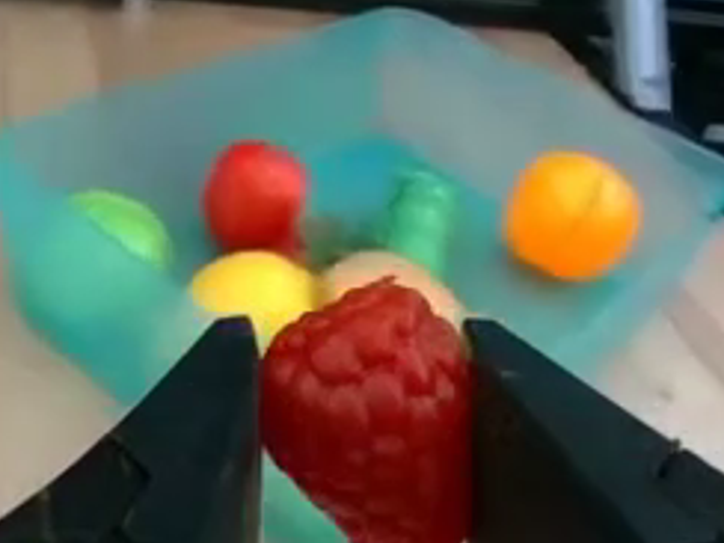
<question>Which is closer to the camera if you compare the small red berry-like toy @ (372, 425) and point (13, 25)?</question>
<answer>The small red berry-like toy @ (372, 425).</answer>
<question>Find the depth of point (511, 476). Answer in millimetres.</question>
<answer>Roughly 78 millimetres.</answer>
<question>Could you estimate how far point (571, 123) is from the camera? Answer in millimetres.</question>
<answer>Roughly 450 millimetres.</answer>
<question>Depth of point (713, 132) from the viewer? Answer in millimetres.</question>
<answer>Roughly 774 millimetres.</answer>
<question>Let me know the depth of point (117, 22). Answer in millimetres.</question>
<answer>Roughly 545 millimetres.</answer>
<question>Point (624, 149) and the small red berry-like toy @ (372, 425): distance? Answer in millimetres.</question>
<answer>Roughly 373 millimetres.</answer>
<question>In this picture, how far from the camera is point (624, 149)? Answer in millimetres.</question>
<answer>Roughly 441 millimetres.</answer>
